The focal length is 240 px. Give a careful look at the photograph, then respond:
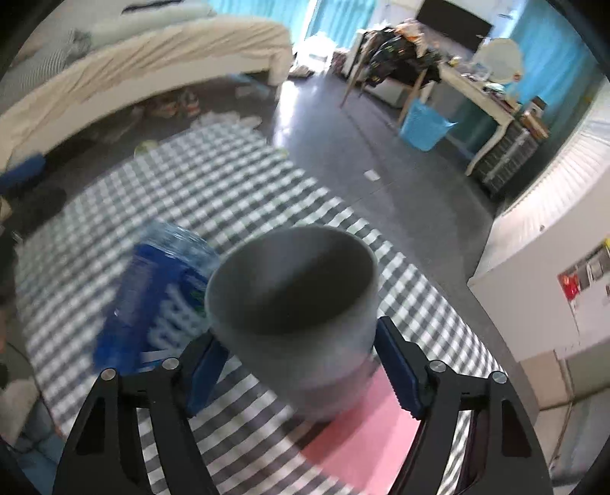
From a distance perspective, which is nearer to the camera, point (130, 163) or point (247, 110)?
point (130, 163)

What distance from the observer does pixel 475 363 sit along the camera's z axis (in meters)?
0.20

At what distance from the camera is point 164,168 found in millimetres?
231

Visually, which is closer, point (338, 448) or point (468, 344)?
point (338, 448)

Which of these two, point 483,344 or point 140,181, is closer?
point 140,181

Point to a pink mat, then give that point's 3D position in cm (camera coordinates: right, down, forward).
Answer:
(362, 438), at (3.5, 11.1, 10.7)

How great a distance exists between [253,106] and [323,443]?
5.317 feet

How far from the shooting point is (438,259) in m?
1.00

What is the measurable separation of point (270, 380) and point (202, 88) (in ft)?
6.22

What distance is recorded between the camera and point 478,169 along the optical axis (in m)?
1.47

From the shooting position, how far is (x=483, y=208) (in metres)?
1.39

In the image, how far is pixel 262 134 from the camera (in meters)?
1.12

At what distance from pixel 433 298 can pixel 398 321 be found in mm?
57

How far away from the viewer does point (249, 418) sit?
141mm

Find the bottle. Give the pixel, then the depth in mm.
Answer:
(153, 305), 108 mm

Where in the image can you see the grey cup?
[294,316]

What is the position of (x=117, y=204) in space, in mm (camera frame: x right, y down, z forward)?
(-209, -57, 195)

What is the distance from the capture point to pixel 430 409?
0.170 feet

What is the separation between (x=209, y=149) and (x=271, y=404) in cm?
28.7

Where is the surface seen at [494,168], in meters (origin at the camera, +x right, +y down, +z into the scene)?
(1.523, -0.708, 1.334)
